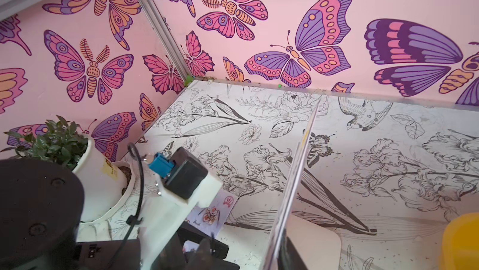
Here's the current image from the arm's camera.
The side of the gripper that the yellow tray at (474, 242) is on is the right.
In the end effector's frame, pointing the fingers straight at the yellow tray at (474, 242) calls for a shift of 28.1 centimeters to the right and 13.3 centimeters down.
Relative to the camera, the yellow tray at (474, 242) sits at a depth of 24.7 centimeters.
